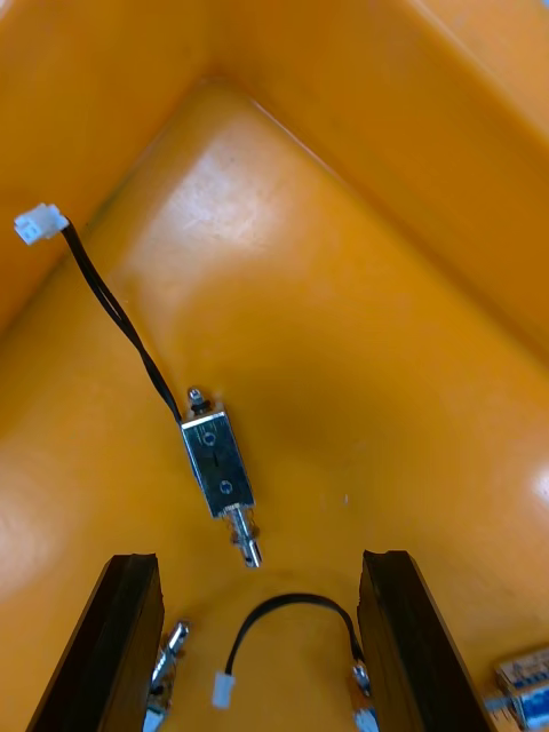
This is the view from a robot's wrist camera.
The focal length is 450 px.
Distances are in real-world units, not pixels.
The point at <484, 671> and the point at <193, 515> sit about 0.12 m from each other.
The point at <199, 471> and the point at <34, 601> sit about 0.08 m from each other.
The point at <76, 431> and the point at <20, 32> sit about 0.11 m from each other.
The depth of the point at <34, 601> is 0.15 m.
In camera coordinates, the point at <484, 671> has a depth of 0.16 m.
